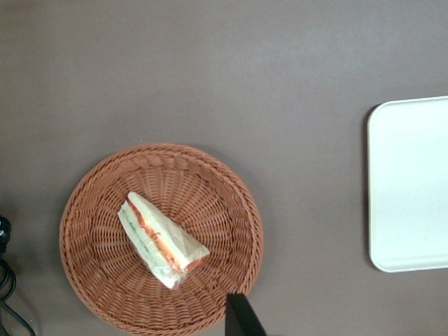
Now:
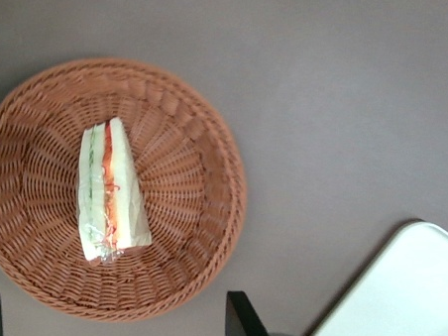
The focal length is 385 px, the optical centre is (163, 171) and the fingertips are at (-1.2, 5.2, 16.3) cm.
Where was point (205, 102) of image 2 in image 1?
[172, 145]
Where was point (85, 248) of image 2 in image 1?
[165, 283]
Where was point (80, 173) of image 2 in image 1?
[132, 241]
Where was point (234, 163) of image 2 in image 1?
[218, 166]
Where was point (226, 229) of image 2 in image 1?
[245, 209]
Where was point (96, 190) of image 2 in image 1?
[148, 244]
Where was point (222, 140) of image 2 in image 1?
[200, 158]
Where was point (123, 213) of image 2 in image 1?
[171, 246]
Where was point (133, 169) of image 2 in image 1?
[162, 215]
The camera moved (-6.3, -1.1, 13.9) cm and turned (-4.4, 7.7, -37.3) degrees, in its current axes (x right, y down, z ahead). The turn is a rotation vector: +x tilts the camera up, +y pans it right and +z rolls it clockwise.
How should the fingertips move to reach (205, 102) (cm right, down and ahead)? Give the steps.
Match in image 1: (172, 145)
Lens distortion: small
Corrected for the turn = (172, 145) rotated by (4.4, -7.7, 37.3) degrees = (147, 112)
Disparity in x = 147 - 205 = -58 px
Pixels from centre = 147 - 163 = -16 px
Depth = (focal length × move right - pixels from centre × move ahead) / disparity = (385 × (-6.3) - (-16) × 13.9) / (-58) = (-2425.5 - (-222.4)) / (-58) = -2203.1 / (-58) = 38.0 cm
Right of the camera = (x - centre x) × depth / focal length = (205 - 163) × 38.0 / 385 = 4.1 cm
Down from the camera = (y - centre y) × depth / focal length = (102 - 171) × 38.0 / 385 = -6.8 cm
Offset = (right, down, depth) - fingertips = (4.1, -6.8, 38.0) - (-1.2, 5.2, 16.3) = (5.3, -12.0, 21.7) cm
Between the fingers? no
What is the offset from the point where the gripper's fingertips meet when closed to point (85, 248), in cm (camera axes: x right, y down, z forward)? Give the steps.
Match in image 1: (165, 283)
Lens distortion: small
Corrected for the turn = (165, 283) rotated by (4.4, -7.7, 37.3) degrees = (57, 217)
Disparity in y = 217 - 248 = -31 px
Pixels from centre = 217 - 171 = 46 px
Depth = (focal length × move down - pixels from centre × move ahead) / disparity = (385 × (-1.1) - 46 × 13.9) / (-31) = (-423.5 - 639.4) / (-31) = -1062.9 / (-31) = 34.3 cm
Right of the camera = (x - centre x) × depth / focal length = (85 - 163) × 34.3 / 385 = -6.9 cm
Down from the camera = (y - centre y) × depth / focal length = (248 - 171) × 34.3 / 385 = 6.9 cm
Offset = (right, down, depth) - fingertips = (-6.9, 6.9, 34.3) - (-1.2, 5.2, 16.3) = (-5.7, 1.7, 18.0) cm
Between the fingers? no
